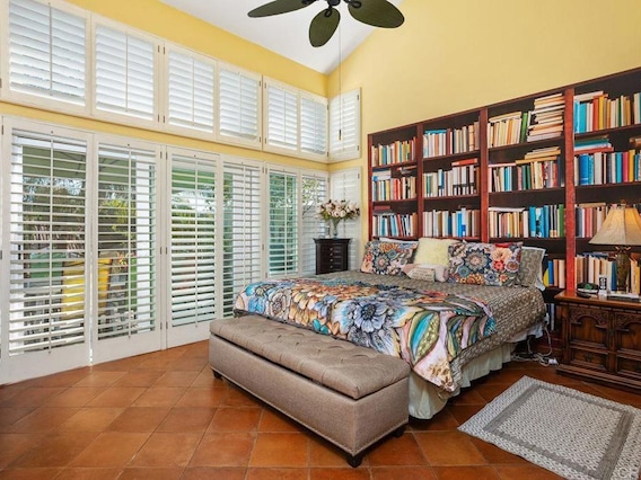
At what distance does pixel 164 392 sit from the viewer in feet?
8.54

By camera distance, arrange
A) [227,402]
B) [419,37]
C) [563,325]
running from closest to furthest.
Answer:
[227,402] → [563,325] → [419,37]

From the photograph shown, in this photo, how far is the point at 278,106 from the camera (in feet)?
15.0

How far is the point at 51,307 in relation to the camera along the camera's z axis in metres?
2.83

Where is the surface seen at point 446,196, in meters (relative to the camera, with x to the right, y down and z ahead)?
(1.39, -0.48, 4.01)

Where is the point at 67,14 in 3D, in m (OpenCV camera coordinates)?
(-2.08, -1.85, 2.89)

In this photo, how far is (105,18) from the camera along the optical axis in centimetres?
310

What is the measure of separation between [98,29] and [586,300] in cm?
454

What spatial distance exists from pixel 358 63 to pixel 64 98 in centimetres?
351

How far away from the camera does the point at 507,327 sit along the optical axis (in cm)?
273

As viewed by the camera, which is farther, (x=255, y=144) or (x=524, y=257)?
(x=255, y=144)

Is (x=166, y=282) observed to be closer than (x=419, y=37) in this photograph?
Yes

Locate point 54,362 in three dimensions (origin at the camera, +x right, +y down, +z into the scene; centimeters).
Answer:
(-219, 101, 290)

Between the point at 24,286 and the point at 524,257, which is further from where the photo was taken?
the point at 524,257

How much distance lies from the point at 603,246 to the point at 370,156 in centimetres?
266

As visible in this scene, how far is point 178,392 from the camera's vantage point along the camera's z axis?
2.61 meters

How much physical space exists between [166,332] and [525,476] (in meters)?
3.10

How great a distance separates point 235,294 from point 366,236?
189 centimetres

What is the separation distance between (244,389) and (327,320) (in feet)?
2.55

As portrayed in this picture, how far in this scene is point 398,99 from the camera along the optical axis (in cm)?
447

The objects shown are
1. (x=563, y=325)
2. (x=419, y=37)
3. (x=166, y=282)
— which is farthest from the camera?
(x=419, y=37)

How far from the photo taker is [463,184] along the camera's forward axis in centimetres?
390

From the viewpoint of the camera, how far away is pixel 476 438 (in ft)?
6.68
